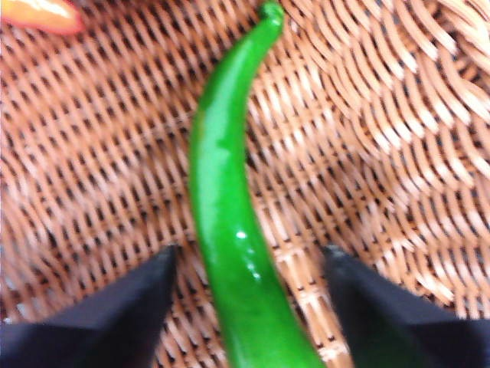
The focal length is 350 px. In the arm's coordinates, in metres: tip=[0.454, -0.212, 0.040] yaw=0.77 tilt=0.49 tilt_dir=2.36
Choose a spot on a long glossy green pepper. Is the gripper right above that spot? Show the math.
Long glossy green pepper: pixel (230, 229)
Spot straight below the gripper: (250, 254)
Gap right in the picture: about -0.007 m
Gap up in the picture: about 0.010 m
Picture right, in the arm's axes = (cos(yaw), sin(yaw)) = (cos(0.77), sin(0.77)) = (0.718, 0.696)
Picture up, in the arm's axes = (-sin(yaw), cos(yaw)) = (-0.696, 0.718)
Move = gap right * picture right + gap up * picture up = -0.007 * (0.718, 0.696) + 0.010 * (-0.696, 0.718) = (-0.012, 0.002) m
Target = tip + move = (0.454, -0.212) + (-0.012, 0.002) = (0.442, -0.210) m
Distance to move = sqrt((-0.012)^2 + 0.002^2) = 0.012 m
Lined up (within 0.02 m)? 0.012 < 0.02, so yes
